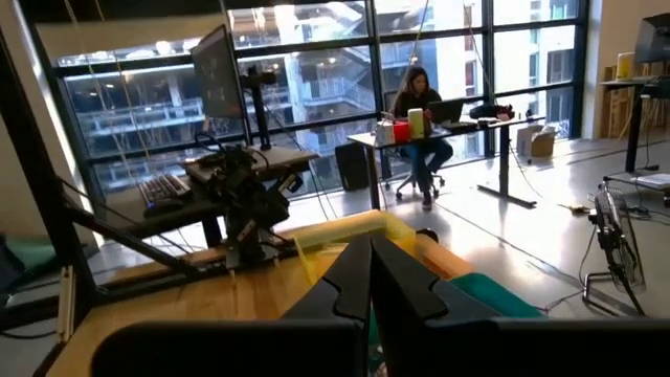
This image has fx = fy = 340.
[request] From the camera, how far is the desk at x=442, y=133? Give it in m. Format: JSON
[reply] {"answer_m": 2.60}
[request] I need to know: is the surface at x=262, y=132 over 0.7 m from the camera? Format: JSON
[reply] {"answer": true}
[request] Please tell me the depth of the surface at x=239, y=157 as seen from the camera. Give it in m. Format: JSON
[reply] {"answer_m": 0.71}
